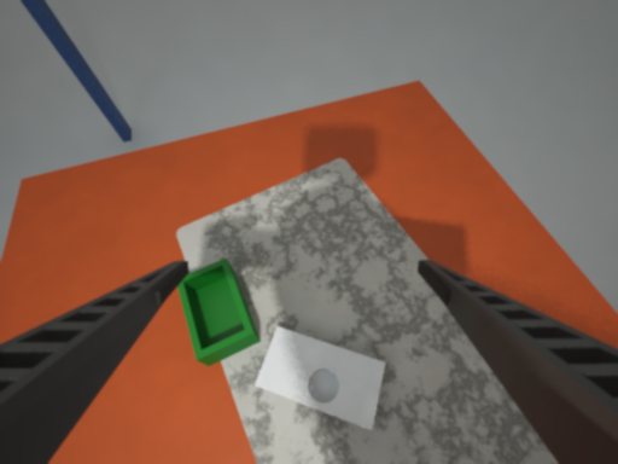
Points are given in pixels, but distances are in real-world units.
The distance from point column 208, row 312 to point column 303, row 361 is 0.11 m.
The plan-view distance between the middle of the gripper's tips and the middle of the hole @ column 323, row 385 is 0.03 m.
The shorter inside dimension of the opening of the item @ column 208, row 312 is 0.04 m.
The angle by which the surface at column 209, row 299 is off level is 0 deg.
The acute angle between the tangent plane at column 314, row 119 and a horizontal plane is 0 deg.
